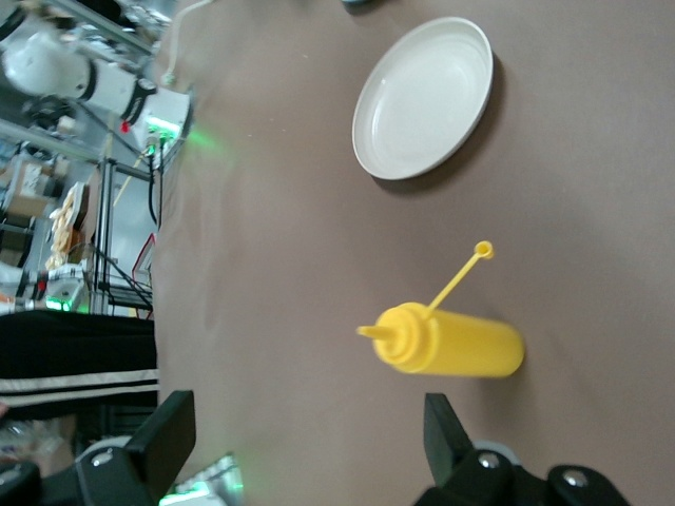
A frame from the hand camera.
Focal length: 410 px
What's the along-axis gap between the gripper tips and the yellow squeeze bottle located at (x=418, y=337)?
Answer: Only counting the approach direction, the yellow squeeze bottle located at (x=418, y=337) is forward of the fingertip plane by 8.8 cm.
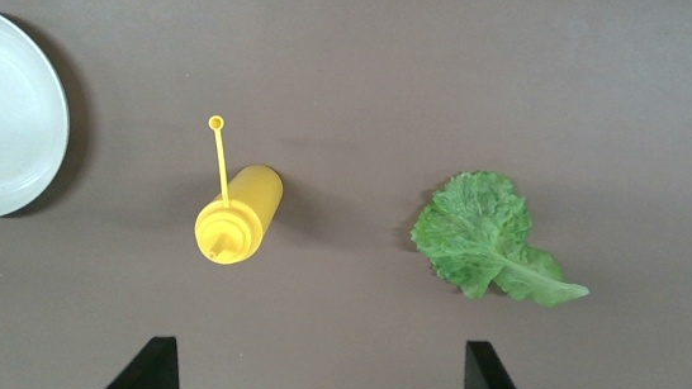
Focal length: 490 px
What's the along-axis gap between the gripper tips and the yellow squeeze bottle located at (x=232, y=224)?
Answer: Only counting the approach direction, the yellow squeeze bottle located at (x=232, y=224) is forward of the fingertip plane by 16.9 cm.
